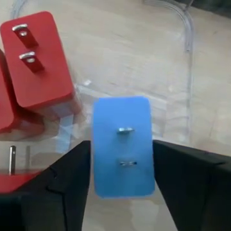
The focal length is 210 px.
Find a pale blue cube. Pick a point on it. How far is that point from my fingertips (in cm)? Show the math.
Where the fingertips would meet: pixel (124, 151), depth ≈ 10.9 cm
Pale blue cube: pixel (121, 147), depth ≈ 9.0 cm
Ahead = object depth − fingertip depth = 9.0 − 10.9 = -1.9 cm
Right of the fingertips ≈ -0.3 cm
Down from the fingertips ≈ -0.5 cm
Distance = √(ahead² + right² + down²) = √((-1.9)² + (-0.3)² + (-0.5)²) = 2.0 cm
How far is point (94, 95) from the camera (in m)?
0.159
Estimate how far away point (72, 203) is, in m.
0.068
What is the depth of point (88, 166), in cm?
9.5
